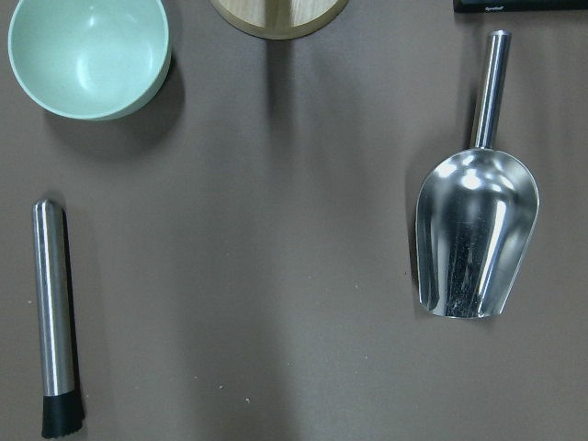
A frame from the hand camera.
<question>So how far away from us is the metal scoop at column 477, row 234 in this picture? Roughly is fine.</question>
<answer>Looks like 35 centimetres.</answer>
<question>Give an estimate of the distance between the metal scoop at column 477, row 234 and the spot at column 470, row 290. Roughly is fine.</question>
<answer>Just about 5 centimetres.</answer>
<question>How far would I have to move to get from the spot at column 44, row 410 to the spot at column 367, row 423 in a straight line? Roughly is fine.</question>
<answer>About 28 centimetres.</answer>
